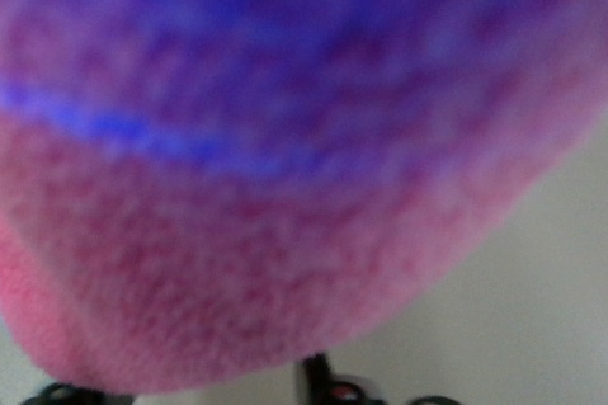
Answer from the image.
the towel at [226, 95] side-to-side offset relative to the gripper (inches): right 0.2
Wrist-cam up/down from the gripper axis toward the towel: up
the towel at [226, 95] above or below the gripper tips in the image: above
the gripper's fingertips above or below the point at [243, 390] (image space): above
